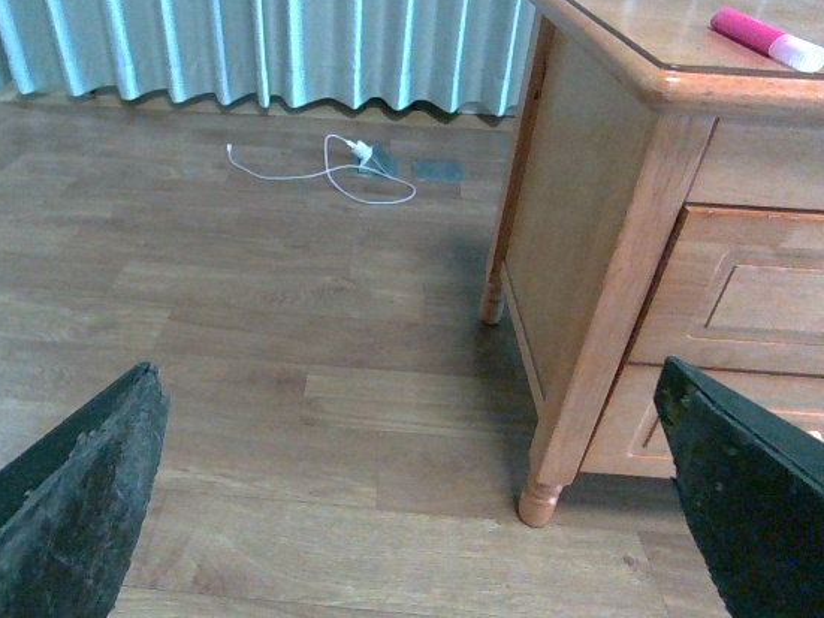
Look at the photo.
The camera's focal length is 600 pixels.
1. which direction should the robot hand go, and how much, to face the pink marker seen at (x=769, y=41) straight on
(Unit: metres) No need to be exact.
Right 0.28 meters, up 0.00 meters.
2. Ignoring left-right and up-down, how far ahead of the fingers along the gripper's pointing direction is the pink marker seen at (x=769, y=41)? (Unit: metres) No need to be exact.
0.34 meters.
